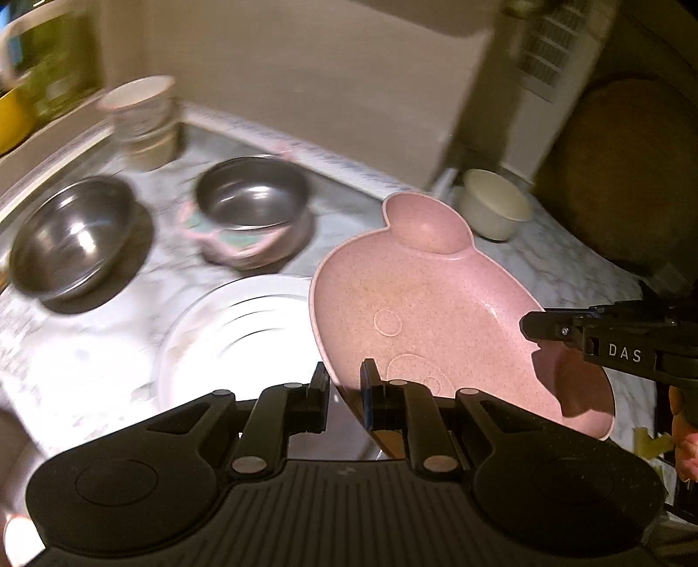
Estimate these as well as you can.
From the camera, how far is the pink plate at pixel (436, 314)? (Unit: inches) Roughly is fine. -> 8 in
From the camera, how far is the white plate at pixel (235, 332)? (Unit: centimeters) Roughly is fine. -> 28 cm
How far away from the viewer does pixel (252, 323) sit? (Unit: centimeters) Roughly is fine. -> 29 cm
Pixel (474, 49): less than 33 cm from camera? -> Yep
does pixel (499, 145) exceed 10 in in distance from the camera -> Yep
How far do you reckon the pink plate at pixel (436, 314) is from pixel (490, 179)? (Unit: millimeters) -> 359 mm
